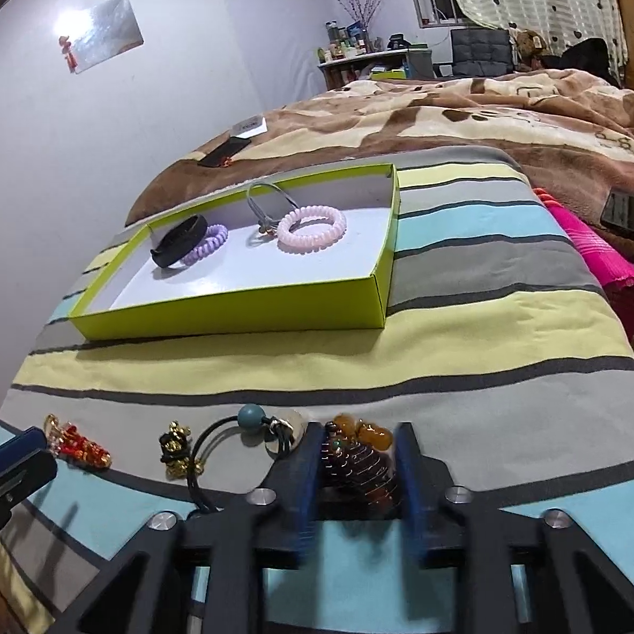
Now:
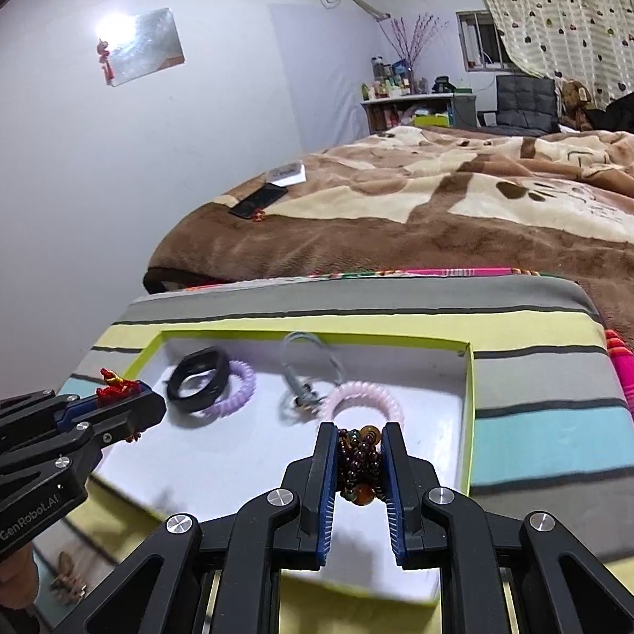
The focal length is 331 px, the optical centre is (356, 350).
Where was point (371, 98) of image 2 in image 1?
[327, 61]
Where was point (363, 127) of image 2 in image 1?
[321, 88]
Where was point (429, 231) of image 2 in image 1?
[379, 148]
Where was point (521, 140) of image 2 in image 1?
[470, 80]
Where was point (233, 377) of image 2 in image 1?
[209, 238]
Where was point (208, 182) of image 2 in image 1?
[174, 152]
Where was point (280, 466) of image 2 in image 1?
[247, 270]
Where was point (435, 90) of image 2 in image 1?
[390, 48]
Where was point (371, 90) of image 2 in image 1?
[327, 53]
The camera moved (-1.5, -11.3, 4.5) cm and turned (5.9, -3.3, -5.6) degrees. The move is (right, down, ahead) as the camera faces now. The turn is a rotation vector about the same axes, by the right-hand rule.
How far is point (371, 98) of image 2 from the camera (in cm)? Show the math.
Match in image 1: (327, 61)
Lens distortion: too large to triangulate
Depth by eye ≈ 193.6 cm
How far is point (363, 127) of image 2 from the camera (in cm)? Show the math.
Match in image 1: (321, 88)
Lens distortion: too large to triangulate
Depth by eye ≈ 205.2 cm
